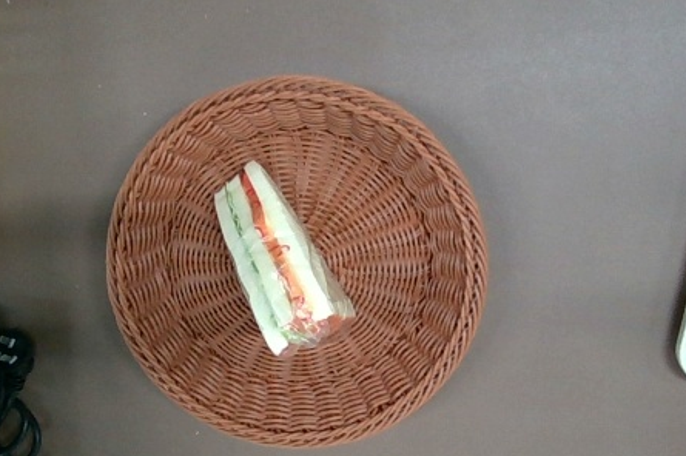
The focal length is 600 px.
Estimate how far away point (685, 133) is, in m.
0.468
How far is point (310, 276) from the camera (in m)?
0.399
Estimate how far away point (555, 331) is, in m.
0.515
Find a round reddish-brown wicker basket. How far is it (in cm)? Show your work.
Location: (426, 164)
Endpoints: (107, 261), (487, 261)
Size in pixels = 487 - 107 = 380 px
Physical size ≈ 29.0 cm
Distance from the camera = focal length · physical size / size in pixels = 600 · 29.0 / 380 = 45.8 cm
